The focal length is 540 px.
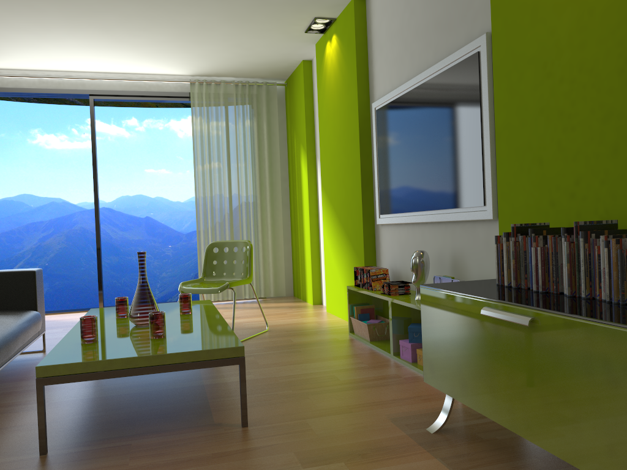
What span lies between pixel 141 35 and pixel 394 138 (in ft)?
8.61

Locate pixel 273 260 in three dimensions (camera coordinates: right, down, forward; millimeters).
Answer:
(-479, 304, 6491)

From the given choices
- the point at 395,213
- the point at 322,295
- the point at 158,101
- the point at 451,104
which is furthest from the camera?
the point at 158,101

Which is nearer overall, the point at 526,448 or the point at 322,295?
the point at 526,448

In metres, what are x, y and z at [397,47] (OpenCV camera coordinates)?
(0.59, -1.31, 3.78)

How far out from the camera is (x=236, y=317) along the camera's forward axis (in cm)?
522

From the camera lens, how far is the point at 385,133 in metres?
3.97

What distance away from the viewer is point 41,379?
2.10 meters

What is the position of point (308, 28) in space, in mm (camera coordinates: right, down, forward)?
(-41, -1855, 4874)

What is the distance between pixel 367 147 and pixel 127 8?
2.20m

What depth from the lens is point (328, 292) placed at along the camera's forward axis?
5278mm

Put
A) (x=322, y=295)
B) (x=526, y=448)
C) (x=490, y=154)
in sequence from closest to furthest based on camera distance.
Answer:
(x=526, y=448) < (x=490, y=154) < (x=322, y=295)

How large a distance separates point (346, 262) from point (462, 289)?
2.67 m

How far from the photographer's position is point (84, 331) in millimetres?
2496

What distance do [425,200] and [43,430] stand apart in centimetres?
239

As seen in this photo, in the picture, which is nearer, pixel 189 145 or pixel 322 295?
pixel 322 295

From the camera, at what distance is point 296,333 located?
4.33 m

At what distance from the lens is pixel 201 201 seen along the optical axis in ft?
20.6

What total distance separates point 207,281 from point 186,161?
833 cm

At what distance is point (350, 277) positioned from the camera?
4.64m

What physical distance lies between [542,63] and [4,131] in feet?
37.7

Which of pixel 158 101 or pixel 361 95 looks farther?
pixel 158 101

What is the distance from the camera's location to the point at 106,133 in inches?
469
